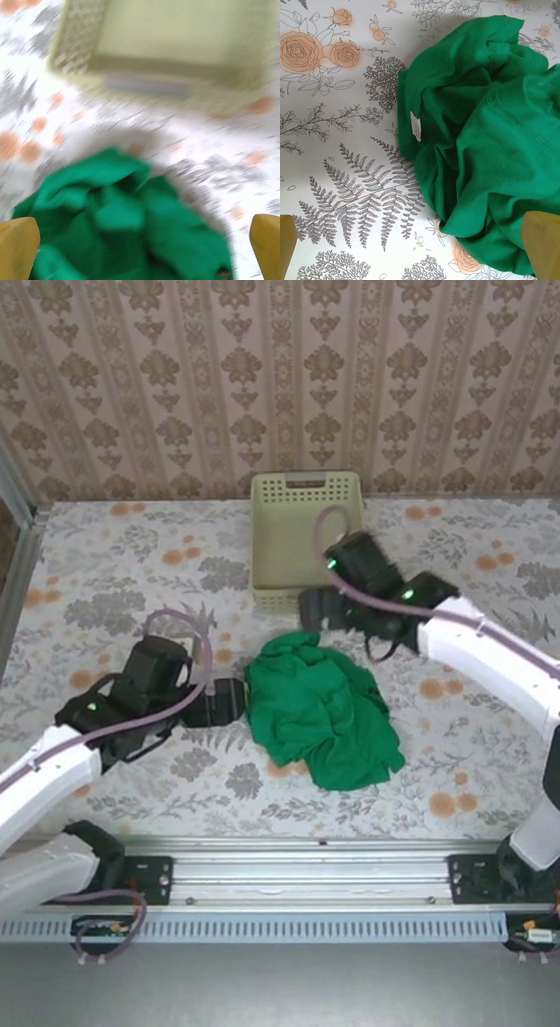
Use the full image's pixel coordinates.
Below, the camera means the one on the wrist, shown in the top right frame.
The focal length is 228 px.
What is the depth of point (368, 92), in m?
0.220
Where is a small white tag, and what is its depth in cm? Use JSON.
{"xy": [415, 126], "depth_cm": 18.8}
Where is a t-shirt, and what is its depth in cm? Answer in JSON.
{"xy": [501, 134], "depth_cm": 13.7}
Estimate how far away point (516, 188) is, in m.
0.147
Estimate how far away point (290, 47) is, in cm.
20.3
